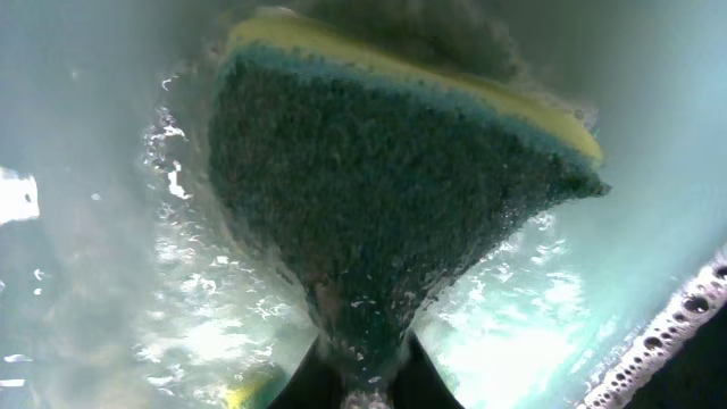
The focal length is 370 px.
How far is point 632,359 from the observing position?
0.364 feet

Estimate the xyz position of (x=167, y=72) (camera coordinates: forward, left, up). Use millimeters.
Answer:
(71, 39, 26)

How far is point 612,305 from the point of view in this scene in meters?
0.102

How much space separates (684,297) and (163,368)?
0.485 ft

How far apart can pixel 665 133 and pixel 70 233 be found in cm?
13.6

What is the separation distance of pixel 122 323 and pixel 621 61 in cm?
13.3

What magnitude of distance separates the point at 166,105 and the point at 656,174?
10.9cm

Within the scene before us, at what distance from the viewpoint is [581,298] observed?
0.101 m

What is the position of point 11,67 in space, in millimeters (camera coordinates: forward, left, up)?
(68, 66, 26)

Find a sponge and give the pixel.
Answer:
(386, 192)

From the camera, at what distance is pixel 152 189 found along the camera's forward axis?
0.082 meters

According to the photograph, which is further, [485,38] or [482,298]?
[482,298]

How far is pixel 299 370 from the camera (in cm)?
6.5

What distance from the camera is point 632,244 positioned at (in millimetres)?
93

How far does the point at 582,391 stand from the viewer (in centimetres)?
11.8

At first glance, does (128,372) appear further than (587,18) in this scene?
Yes

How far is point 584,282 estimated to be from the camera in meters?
0.098
